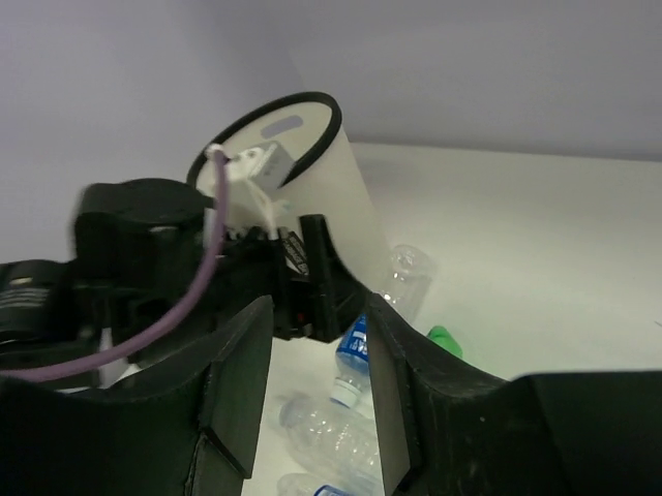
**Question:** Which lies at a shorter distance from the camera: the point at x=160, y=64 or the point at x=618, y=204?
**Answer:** point at x=618, y=204

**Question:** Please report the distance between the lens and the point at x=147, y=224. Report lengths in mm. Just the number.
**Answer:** 215

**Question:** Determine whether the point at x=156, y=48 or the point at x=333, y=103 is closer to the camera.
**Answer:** point at x=333, y=103

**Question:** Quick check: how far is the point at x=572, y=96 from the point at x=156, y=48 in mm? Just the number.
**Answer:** 613

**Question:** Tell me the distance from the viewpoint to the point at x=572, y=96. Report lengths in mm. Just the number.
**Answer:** 539

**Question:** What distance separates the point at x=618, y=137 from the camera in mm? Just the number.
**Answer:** 542

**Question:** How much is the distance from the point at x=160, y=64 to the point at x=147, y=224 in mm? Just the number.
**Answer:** 543

